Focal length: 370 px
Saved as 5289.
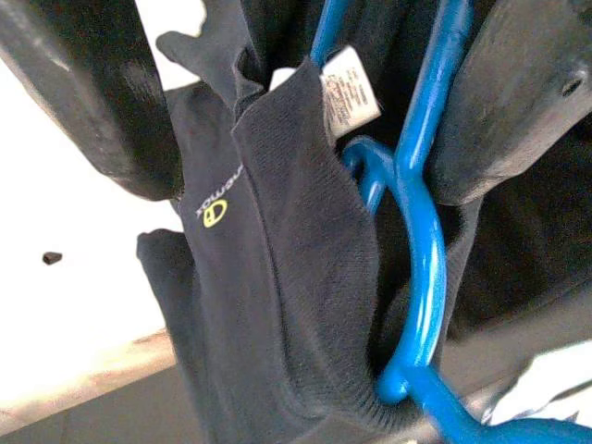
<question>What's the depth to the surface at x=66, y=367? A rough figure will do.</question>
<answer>roughly 1.01 meters</answer>
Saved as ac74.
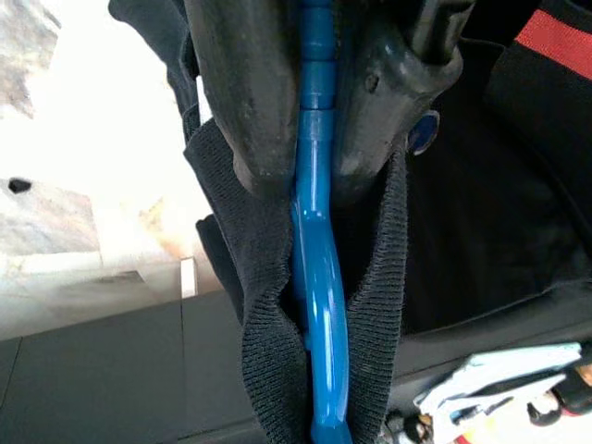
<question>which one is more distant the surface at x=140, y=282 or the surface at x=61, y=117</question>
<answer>the surface at x=140, y=282</answer>
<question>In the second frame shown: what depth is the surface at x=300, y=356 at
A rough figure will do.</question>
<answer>roughly 0.09 meters</answer>
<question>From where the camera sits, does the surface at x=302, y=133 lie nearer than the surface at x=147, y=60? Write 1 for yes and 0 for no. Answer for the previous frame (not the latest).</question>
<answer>0</answer>
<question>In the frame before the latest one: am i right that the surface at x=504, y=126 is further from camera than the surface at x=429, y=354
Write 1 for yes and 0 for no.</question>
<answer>0</answer>
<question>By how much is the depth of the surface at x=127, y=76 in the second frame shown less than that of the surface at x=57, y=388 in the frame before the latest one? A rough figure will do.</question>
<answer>0.31 meters</answer>
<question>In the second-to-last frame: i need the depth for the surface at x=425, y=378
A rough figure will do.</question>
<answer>roughly 0.08 meters</answer>
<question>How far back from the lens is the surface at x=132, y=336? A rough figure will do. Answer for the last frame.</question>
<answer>roughly 0.88 meters</answer>
